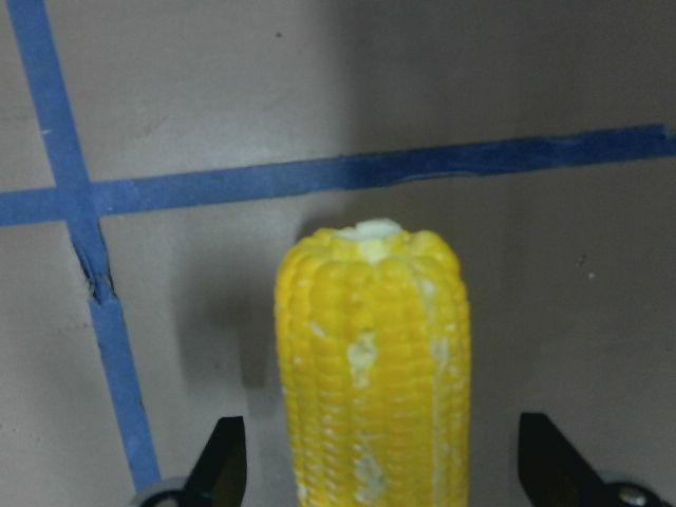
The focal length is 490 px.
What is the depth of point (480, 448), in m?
0.176
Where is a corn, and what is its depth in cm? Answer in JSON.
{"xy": [372, 308], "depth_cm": 11.0}
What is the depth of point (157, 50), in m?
0.136
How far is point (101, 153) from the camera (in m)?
0.143
